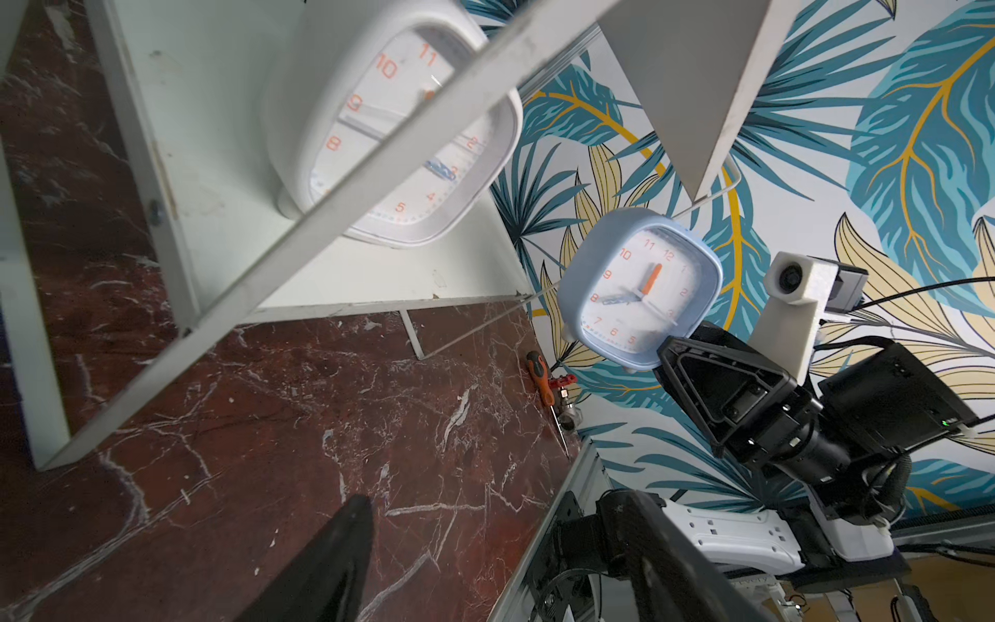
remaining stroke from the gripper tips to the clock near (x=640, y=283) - 15.1 centimetres
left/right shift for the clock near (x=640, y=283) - Right 9.5 centimetres
